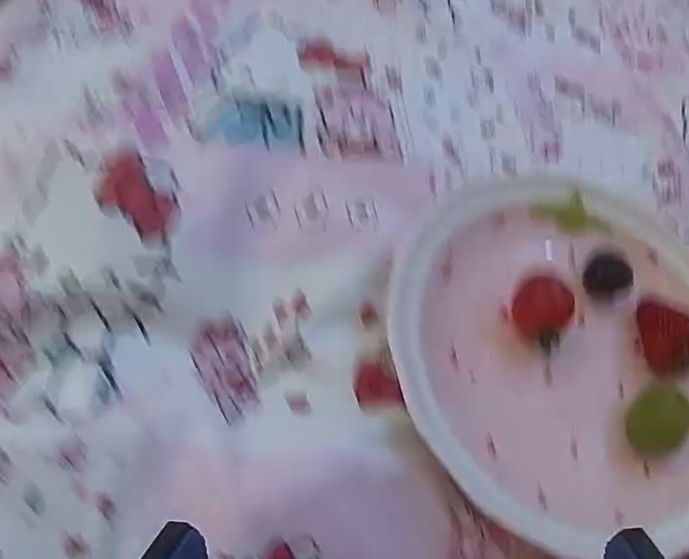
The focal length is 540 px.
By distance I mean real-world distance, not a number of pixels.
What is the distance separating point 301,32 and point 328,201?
0.152 meters

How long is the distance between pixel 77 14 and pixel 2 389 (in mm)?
230

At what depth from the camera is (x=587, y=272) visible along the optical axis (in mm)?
260

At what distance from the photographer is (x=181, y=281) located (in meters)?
0.223

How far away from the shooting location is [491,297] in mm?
254

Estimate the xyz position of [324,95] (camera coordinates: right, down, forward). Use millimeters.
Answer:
(-12, -100, 283)

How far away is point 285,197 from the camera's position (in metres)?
0.253

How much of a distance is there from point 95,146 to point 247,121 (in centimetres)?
7.6

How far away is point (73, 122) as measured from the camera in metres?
0.242

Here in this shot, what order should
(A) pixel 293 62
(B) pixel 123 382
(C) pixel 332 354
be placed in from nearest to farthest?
(B) pixel 123 382 < (C) pixel 332 354 < (A) pixel 293 62

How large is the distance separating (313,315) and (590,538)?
0.146 metres

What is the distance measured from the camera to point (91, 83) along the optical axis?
25.6 cm

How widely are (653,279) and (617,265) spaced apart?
31mm

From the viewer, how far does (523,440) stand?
21.7cm

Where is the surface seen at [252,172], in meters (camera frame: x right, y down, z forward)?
(-0.044, -0.052, 0.254)

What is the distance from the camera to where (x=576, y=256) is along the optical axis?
0.897 ft

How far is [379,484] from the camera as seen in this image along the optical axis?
0.611 feet

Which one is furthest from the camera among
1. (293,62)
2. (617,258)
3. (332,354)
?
(293,62)

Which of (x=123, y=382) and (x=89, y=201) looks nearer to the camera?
(x=123, y=382)

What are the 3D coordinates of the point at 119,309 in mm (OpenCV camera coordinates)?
(-94, 9, 215)

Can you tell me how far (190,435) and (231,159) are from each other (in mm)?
131

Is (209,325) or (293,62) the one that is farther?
(293,62)

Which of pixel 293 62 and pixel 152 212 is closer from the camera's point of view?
pixel 152 212
